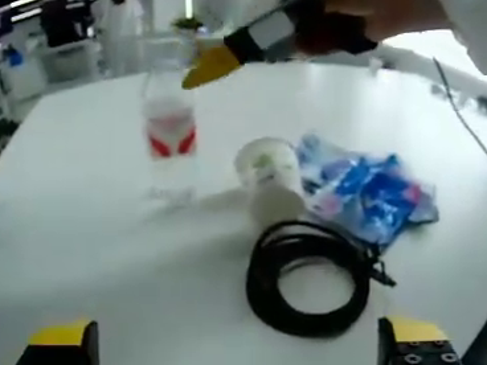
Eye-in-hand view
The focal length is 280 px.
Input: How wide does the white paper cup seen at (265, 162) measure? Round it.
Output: About 5 centimetres.
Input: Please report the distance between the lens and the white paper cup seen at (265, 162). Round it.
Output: Roughly 28 centimetres.
